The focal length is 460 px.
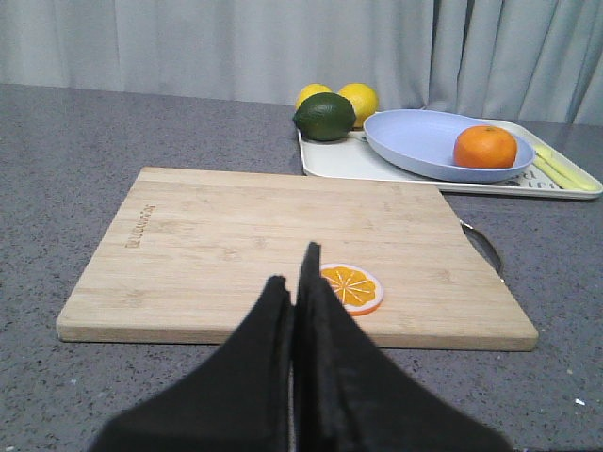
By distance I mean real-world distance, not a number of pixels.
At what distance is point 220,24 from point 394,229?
492 millimetres

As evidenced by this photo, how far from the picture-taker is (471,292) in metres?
0.36

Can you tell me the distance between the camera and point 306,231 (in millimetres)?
421

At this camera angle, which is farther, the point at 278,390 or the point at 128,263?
the point at 128,263

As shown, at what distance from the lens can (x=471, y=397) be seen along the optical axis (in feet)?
0.97

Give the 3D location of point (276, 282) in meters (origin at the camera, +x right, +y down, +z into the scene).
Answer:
(-0.006, 0.020, 0.116)

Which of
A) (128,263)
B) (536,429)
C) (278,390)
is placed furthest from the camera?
(128,263)

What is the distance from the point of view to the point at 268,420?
6.1 centimetres

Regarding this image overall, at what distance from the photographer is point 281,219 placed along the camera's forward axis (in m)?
0.43

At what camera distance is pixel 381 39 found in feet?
2.54

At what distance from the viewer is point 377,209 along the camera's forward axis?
469 millimetres

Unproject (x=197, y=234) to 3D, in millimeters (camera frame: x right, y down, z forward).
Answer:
(-91, 25, 400)

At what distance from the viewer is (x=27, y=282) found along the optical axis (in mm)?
352

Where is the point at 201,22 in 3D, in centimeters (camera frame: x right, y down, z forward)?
(-16.2, -29.3, 74.3)

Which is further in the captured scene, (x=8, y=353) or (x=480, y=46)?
(x=480, y=46)

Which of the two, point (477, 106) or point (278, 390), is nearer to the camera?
point (278, 390)

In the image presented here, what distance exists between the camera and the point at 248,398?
0.215 feet

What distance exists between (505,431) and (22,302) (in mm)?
332

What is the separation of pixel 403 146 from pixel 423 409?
0.63 meters

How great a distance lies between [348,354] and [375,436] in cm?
2.3

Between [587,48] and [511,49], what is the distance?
5.45 inches

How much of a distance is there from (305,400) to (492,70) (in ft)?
2.78

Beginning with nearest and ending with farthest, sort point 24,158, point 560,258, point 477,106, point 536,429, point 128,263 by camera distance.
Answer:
point 536,429 → point 128,263 → point 560,258 → point 24,158 → point 477,106
